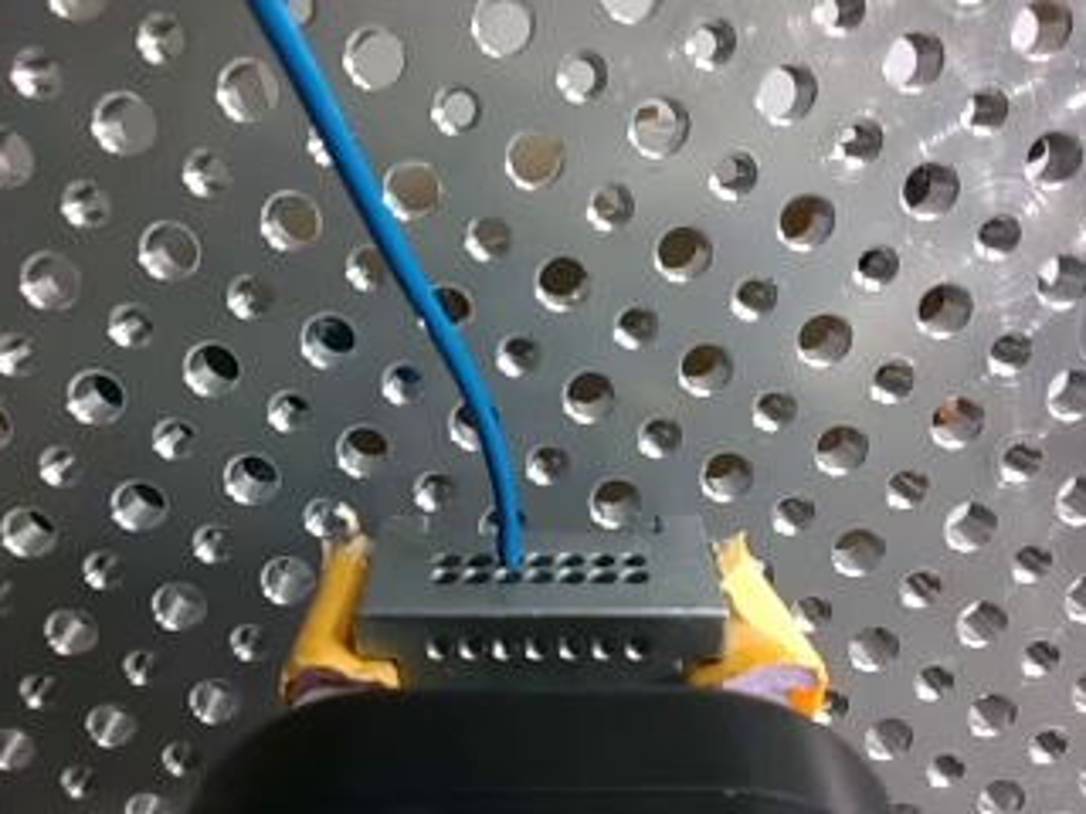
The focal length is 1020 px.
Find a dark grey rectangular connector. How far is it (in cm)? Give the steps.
Pixel: (605, 612)
Opposite edges: (361, 602), (724, 602)
Size in pixels = 724 − 361 = 363 px
Physical size ≈ 4.1 cm
Distance = focal length × physical size / size in pixels = 1020 × 4.1 / 363 = 11.5 cm
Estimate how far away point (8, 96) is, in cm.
15.6
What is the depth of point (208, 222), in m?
0.163
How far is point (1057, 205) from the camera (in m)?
0.166
